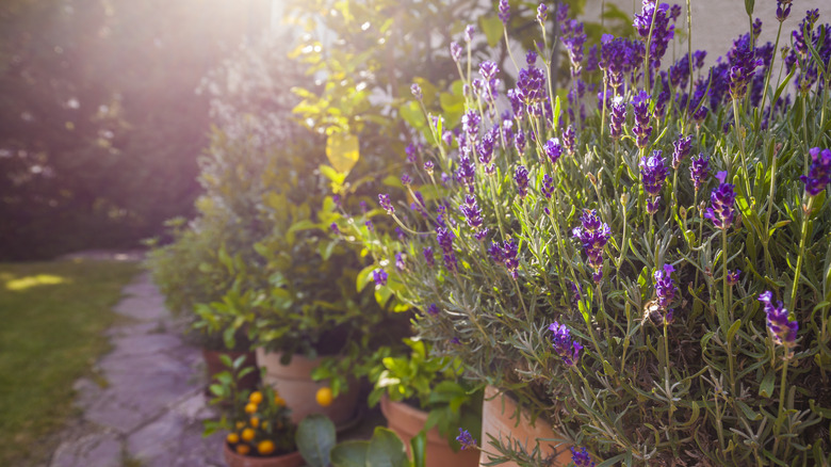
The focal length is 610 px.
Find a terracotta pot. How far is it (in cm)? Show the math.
Pixel: (307, 389)
Endpoints: (257, 357), (355, 419)
Span in pixels = sqrt((355 - 257)^2 + (419 - 357)^2) = 116 px
Physical span ≈ 28.8 cm
Depth = focal length * physical span / span in pixels = 610 * 28.8 / 116 = 151.4 cm
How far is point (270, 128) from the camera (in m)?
1.985
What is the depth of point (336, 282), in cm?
135.3
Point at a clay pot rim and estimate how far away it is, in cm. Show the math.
Pixel: (259, 456)
Endpoints: (223, 449), (302, 456)
Span in pixels = sqrt((302 - 223)^2 + (456 - 449)^2) = 79 px
Physical span ≈ 17.7 cm
Depth = focal length * physical span / span in pixels = 610 * 17.7 / 79 = 136.7 cm
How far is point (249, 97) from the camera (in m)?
2.152
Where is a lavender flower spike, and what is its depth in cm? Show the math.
Pixel: (779, 321)
Endpoints: (764, 292), (791, 345)
Span in pixels = sqrt((791 - 764)^2 + (345 - 292)^2) = 59 px
Physical span ≈ 4.2 cm
Depth = focal length * physical span / span in pixels = 610 * 4.2 / 59 = 43.4 cm
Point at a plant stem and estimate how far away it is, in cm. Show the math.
Pixel: (728, 311)
Endpoints: (723, 228), (732, 395)
Span in pixels = sqrt((732 - 723)^2 + (395 - 228)^2) = 167 px
Physical span ≈ 13.4 cm
Depth = focal length * physical span / span in pixels = 610 * 13.4 / 167 = 48.9 cm
